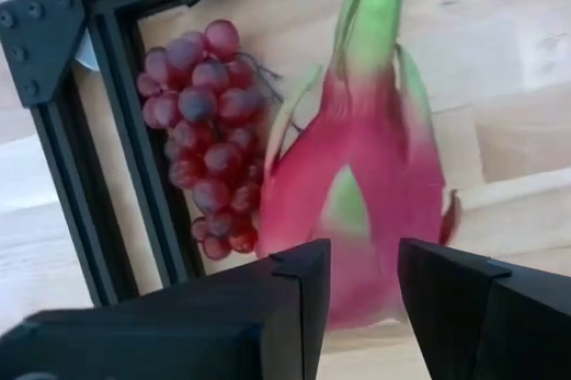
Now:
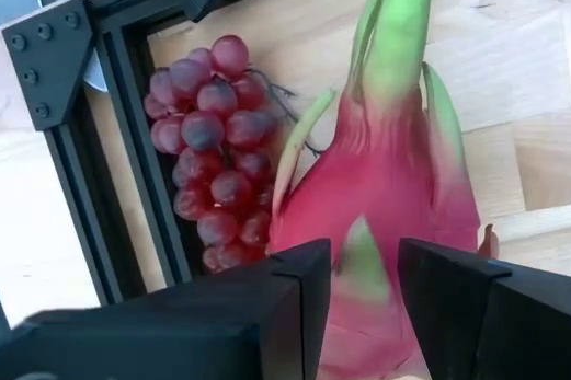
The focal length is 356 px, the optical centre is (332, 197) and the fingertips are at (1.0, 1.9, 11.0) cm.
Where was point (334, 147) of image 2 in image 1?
[320, 116]
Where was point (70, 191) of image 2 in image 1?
[58, 167]
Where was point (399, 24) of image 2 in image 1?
[376, 7]
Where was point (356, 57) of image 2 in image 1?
[339, 38]
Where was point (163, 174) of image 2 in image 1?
[154, 151]
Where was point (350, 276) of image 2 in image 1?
[332, 219]
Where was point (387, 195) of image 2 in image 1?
[367, 156]
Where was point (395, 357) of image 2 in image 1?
[375, 296]
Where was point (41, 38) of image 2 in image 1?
[31, 17]
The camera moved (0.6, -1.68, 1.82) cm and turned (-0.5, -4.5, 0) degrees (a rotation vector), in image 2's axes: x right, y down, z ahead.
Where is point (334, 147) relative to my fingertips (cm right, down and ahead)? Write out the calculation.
Match in image 1: (320, 116)
Lens distortion: small
Without the rotation = (320, 116) rotated by (0.5, 4.5, 0) degrees = (348, 113)
Shift in y = 113 - 147 = -34 px
Pixels from centre = 113 - 197 = -84 px
Depth = (focal length × move down - pixels from centre × move ahead) / shift = (356 × (-1.68) - (-84) × 1.82) / (-34) = (-598.08 - (-152.88)) / (-34) = -445.2 / (-34) = 13.1 cm
Right of the camera = (x - centre x) × depth / focal length = (334 - 332) × 13.1 / 356 = 0.1 cm
Down from the camera = (y - centre y) × depth / focal length = (147 - 197) × 13.1 / 356 = -1.8 cm
From the fingertips = (right, down, depth) - fingertips = (0.1, -1.8, 13.1) - (1.0, 1.9, 11.0) = (-0.9, -3.7, 2.1) cm
Between the fingers? no
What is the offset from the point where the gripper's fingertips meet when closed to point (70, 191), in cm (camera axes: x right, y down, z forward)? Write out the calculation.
Match in image 1: (58, 167)
Lens distortion: small
Without the rotation = (58, 167) rotated by (0.5, 4.5, 0) degrees = (100, 166)
Shift in x = 100 - 70 = 30 px
Pixels from centre = 100 - 332 = -232 px
Depth = (focal length × move right - pixels from centre × move ahead) / shift = (356 × 0.6 - (-232) × 1.82) / 30 = (213.6 - (-422.24)) / 30 = 635.84 / 30 = 21.2 cm
Right of the camera ≈ -15.8 cm
Down from the camera ≈ -0.4 cm
From the fingertips = (right, down, depth) - fingertips = (-15.8, -0.4, 21.2) - (1.0, 1.9, 11.0) = (-16.8, -2.3, 10.2) cm
Between the fingers? no
